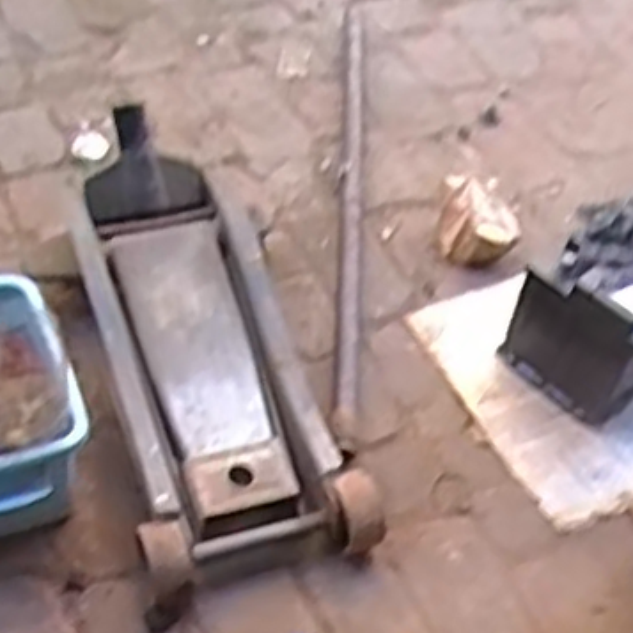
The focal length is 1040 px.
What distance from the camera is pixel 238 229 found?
4.229 ft

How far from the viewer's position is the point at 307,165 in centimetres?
161.7

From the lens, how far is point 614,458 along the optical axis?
127.9 cm

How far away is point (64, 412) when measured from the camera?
1.030 m

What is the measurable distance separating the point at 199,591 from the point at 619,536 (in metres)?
0.490

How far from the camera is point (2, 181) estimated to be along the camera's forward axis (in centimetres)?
148.4

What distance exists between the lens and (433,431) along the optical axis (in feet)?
4.210

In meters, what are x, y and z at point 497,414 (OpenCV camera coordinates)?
(0.228, 0.124, 1.312)

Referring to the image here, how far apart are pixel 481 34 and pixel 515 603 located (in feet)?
3.610

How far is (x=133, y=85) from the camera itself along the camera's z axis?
5.688 feet

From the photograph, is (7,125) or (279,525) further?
(7,125)

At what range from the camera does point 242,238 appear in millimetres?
1278

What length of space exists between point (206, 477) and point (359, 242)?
1.607 ft

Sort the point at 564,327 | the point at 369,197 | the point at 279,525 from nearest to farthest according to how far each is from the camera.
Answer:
the point at 279,525, the point at 564,327, the point at 369,197

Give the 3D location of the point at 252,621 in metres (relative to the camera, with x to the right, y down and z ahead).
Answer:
(-0.067, 0.322, 1.065)

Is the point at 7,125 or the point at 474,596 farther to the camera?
the point at 7,125

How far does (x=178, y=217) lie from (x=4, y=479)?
0.413 m

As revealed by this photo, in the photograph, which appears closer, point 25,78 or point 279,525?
point 279,525

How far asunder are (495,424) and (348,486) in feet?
0.876

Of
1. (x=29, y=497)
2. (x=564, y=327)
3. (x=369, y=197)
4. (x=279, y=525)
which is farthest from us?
(x=369, y=197)

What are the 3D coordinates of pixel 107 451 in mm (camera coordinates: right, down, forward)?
(-250, 160, 1224)

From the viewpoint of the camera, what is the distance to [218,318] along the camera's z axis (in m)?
1.237

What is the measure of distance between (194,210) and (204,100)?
0.467 metres
